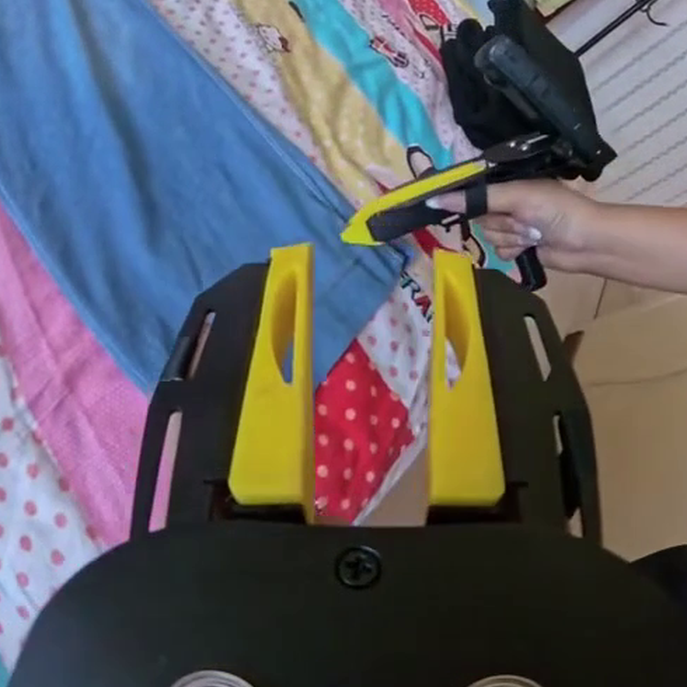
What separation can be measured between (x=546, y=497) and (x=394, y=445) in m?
0.204

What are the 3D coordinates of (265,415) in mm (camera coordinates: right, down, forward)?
(-16, 15, 79)

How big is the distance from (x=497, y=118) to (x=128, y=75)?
41.9 cm

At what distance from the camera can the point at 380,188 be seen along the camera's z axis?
340 millimetres

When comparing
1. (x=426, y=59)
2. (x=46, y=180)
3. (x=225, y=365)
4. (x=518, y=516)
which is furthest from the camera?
(x=426, y=59)

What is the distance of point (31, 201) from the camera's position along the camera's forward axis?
0.638 ft

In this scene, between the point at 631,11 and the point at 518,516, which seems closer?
the point at 518,516

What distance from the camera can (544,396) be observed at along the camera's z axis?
79mm

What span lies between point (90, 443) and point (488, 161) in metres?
0.298

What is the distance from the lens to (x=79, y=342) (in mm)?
195

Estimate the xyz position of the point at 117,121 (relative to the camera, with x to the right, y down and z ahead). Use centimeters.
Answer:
(-16.9, -15.0, 23.0)

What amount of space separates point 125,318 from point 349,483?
0.164 m

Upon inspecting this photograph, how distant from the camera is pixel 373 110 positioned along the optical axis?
0.372 meters

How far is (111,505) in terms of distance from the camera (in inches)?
6.92

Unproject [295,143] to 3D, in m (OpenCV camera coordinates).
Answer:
(-0.043, -0.165, 0.303)

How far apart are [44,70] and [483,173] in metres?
0.342

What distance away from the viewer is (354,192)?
1.057ft

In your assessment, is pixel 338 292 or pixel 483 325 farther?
pixel 338 292

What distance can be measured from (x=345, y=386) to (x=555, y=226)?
18.5 centimetres

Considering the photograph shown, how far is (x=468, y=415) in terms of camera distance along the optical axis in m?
0.078

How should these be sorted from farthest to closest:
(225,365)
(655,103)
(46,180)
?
1. (655,103)
2. (46,180)
3. (225,365)

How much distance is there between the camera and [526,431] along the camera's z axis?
7.4 centimetres

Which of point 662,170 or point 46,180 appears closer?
point 46,180
